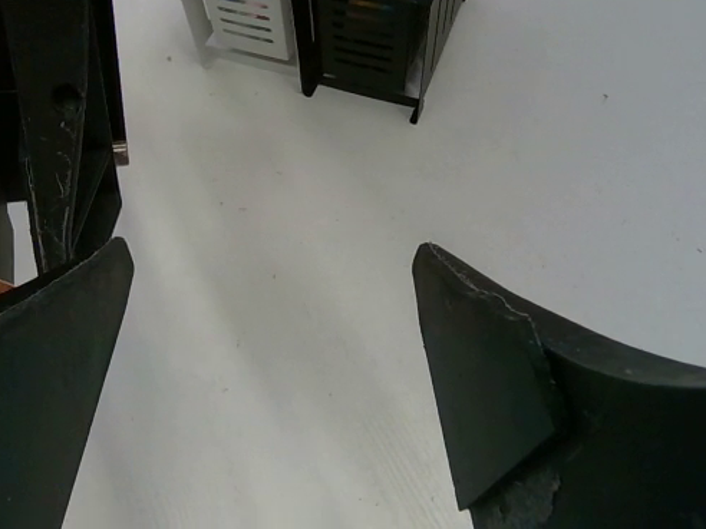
The side offset from the fingertips to the black container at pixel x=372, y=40 works out to 6.6 cm to the right.
